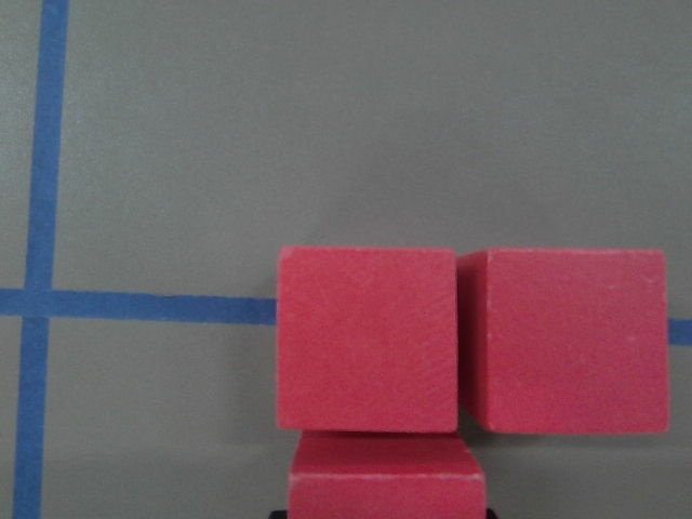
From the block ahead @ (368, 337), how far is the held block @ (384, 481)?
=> Somewhere around 3.6 centimeters.
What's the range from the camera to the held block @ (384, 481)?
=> Estimated at 12.7 centimeters.
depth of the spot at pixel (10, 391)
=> The spot at pixel (10, 391) sits about 18.4 centimeters away.
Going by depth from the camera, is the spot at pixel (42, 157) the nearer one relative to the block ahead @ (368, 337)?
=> No.
